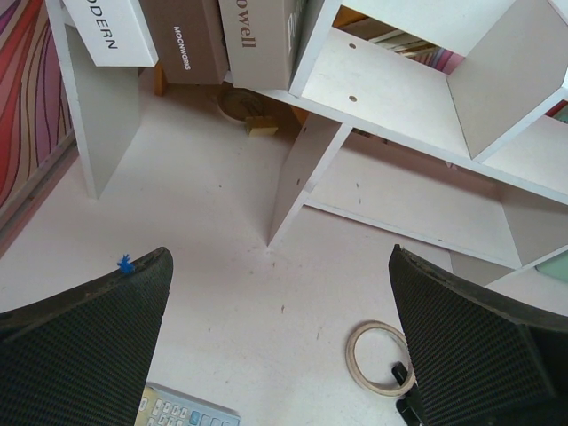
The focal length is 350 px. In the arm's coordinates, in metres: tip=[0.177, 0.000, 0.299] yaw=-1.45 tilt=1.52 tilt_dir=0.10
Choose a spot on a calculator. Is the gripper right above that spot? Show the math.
Calculator: at (164, 407)
Going straight down, the gripper lands at: (196, 383)
Gap right in the image ≈ -0.029 m
Gap up in the image ≈ -0.027 m
Image right, in the arm's axes = (cos(yaw), sin(yaw)) = (cos(-1.45), sin(-1.45)) = (0.121, -0.993)
Image up, in the arm's axes = (-sin(yaw), cos(yaw)) = (0.993, 0.121)
Move = gap right * image right + gap up * image up = -0.029 * (0.121, -0.993) + (-0.027) * (0.993, 0.121) = (-0.030, 0.026) m
Goal = tip + move = (0.177, 0.000) + (-0.030, 0.026) = (0.147, 0.026) m
Length of the move = sqrt((-0.030)^2 + 0.026^2) = 0.040 m
Lined up (within 0.02 m)? 0.040 >= 0.02, so no
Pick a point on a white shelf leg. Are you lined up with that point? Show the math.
White shelf leg: at (322, 137)
Going straight down, the gripper lands at: (196, 383)
Gap right in the image ≈ 0.079 m
Gap up in the image ≈ 0.209 m
Image right, in the arm's axes = (cos(yaw), sin(yaw)) = (cos(-1.45), sin(-1.45)) = (0.121, -0.993)
Image up, in the arm's axes = (-sin(yaw), cos(yaw)) = (0.993, 0.121)
Move = gap right * image right + gap up * image up = 0.079 * (0.121, -0.993) + 0.209 * (0.993, 0.121) = (0.217, -0.053) m
Goal = tip + move = (0.177, 0.000) + (0.217, -0.053) = (0.394, -0.053) m
Length of the move = sqrt(0.217^2 + (-0.053)^2) = 0.223 m
Lined up (within 0.02 m)? 0.223 >= 0.02, so no
